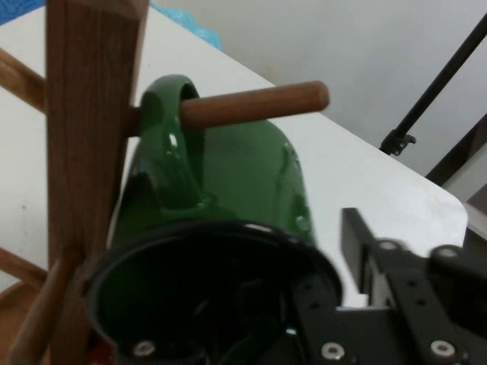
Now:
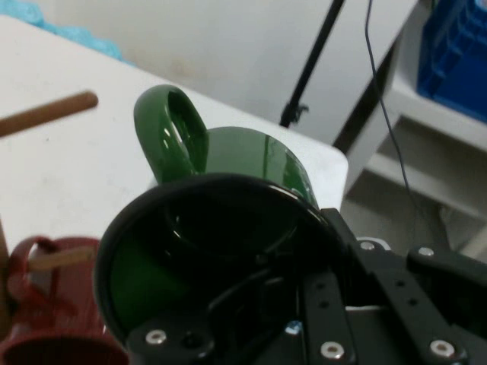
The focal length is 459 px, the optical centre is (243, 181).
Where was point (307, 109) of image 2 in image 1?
[413, 143]
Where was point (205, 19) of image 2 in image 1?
[309, 25]
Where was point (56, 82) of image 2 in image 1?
[158, 65]
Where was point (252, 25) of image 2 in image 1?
[360, 39]
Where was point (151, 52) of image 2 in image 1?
[242, 51]
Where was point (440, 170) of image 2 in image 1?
out of view
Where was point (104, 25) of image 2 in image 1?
[201, 15]
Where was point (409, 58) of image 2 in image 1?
out of view
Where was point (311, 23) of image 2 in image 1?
[428, 47]
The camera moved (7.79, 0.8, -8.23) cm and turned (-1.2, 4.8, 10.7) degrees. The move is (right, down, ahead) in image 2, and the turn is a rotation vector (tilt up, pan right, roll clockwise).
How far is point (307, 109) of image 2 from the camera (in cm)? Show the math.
Same point in image 1: (413, 143)
Lens distortion: small
Corrected for the turn = (413, 143) rotated by (1.2, -4.8, -10.7) degrees = (361, 108)
Shift in x = 361 − 307 = 54 px
Pixels from centre = 361 − 243 = 118 px
Depth = (focal length × move right − pixels from centre × move ahead) / shift = (459 × 7.79 − 118 × (-8.23)) / 54 = (3575.61 − (-971.14)) / 54 = 4546.75 / 54 = 84.2 cm
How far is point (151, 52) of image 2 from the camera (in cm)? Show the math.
Same point in image 1: (242, 51)
Lens distortion: small
Corrected for the turn = (242, 51) rotated by (1.2, -4.8, -10.7) degrees = (178, 46)
Shift in x = 178 − 151 = 27 px
Pixels from centre = 178 − 243 = -65 px
Depth = (focal length × move right − pixels from centre × move ahead) / shift = (459 × 7.79 − (-65) × (-8.23)) / 27 = (3575.61 − 534.95) / 27 = 3040.66 / 27 = 112.6 cm
